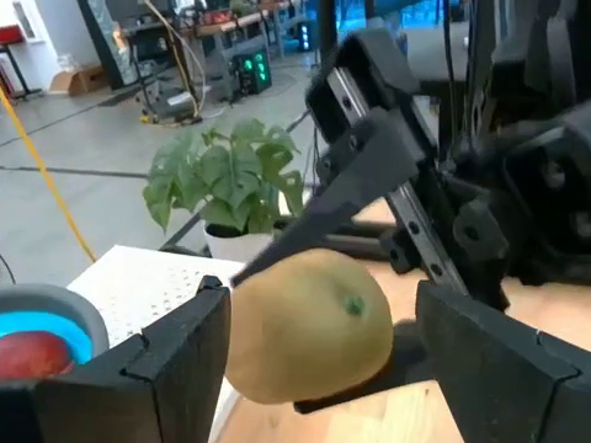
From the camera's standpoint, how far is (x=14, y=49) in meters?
5.93

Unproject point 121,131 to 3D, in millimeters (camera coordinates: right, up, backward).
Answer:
(-1973, 1023, -4447)

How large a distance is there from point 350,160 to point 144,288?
0.905 feet

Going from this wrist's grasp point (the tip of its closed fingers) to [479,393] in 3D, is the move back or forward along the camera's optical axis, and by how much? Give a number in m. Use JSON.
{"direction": "back", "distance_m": 0.032}

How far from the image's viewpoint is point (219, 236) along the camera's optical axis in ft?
1.81

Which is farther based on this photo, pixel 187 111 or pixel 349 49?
pixel 187 111

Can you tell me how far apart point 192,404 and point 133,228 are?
2.66 meters

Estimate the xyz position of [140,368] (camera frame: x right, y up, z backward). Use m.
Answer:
(-0.024, -0.023, -0.060)

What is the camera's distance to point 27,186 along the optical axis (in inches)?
135.08

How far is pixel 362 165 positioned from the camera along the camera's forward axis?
14.5 cm

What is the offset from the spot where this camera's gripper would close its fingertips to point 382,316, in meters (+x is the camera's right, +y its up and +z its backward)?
(0.018, -0.008, -0.007)

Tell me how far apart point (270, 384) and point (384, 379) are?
4.2 centimetres

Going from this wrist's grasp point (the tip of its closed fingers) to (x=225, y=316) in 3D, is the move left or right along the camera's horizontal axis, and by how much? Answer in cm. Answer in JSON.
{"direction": "left", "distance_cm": 2.4}

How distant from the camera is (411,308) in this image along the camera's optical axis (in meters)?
0.49

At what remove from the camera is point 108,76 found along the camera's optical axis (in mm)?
5652

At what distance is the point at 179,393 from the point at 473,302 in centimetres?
6.6

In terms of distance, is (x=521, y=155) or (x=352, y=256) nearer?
(x=521, y=155)

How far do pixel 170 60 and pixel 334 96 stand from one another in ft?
17.29

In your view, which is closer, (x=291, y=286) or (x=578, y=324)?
(x=291, y=286)

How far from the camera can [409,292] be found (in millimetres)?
509

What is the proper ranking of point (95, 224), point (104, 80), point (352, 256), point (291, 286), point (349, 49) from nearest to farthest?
point (291, 286) → point (349, 49) → point (352, 256) → point (95, 224) → point (104, 80)

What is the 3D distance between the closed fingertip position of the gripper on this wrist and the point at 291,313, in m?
0.01

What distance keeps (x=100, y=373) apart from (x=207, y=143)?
415 mm

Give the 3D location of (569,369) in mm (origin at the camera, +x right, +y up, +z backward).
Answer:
(42, -23, -61)

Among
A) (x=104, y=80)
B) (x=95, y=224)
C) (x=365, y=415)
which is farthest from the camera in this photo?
(x=104, y=80)

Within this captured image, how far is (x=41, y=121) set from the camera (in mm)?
5264

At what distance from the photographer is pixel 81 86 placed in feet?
19.77
